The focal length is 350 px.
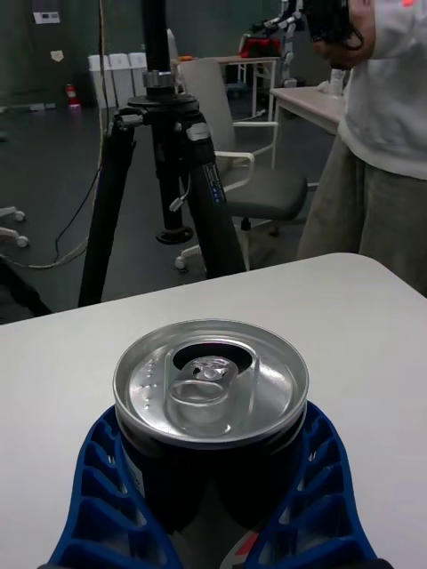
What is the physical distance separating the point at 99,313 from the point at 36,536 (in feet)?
0.57

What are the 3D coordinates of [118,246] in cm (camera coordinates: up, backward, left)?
(24.4, -211.5, 55.5)

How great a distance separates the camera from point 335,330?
28.9cm

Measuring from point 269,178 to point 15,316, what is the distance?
1.36 metres

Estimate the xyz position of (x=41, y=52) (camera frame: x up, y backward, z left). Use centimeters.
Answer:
(355.9, -521.3, 255.9)

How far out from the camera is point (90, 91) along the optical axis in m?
5.62

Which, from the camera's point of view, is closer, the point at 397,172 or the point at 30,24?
the point at 397,172

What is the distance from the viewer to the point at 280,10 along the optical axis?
5010mm

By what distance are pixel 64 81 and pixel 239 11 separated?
2.88 metres

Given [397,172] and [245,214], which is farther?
[245,214]

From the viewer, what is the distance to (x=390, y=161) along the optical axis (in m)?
0.79

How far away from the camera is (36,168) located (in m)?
3.33

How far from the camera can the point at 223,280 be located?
350 millimetres

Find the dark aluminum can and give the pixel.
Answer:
(212, 392)

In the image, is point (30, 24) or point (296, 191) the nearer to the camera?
point (296, 191)

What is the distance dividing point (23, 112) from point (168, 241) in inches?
252.75

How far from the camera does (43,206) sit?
2.60 m

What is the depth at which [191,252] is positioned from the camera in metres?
1.91
